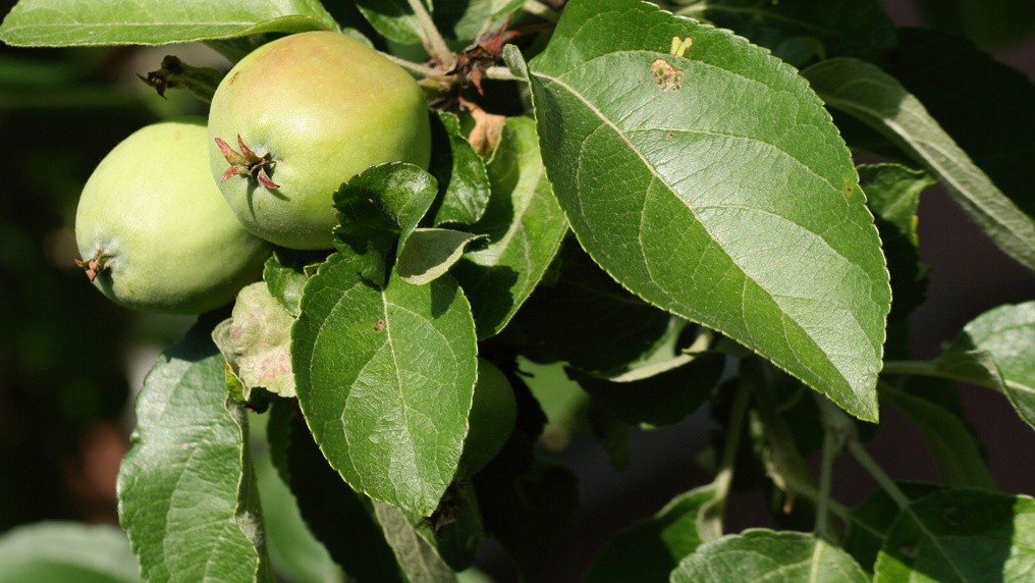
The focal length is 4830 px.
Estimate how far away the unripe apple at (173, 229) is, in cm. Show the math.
Endpoints: (77, 246), (271, 248)
Physical span ≈ 3.3 cm
Apparent span = √((271 - 77)² + (248 - 246)²) = 194 px
Distance = focal length × physical span / apparent span = 4830 × 3.3 / 194 = 82.2 cm
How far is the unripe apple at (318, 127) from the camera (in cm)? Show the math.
Endpoints: (208, 139), (431, 139)
Physical span ≈ 3.7 cm
Apparent span = 431 - 208 = 223 px
Distance = focal length × physical span / apparent span = 4830 × 3.7 / 223 = 80.1 cm
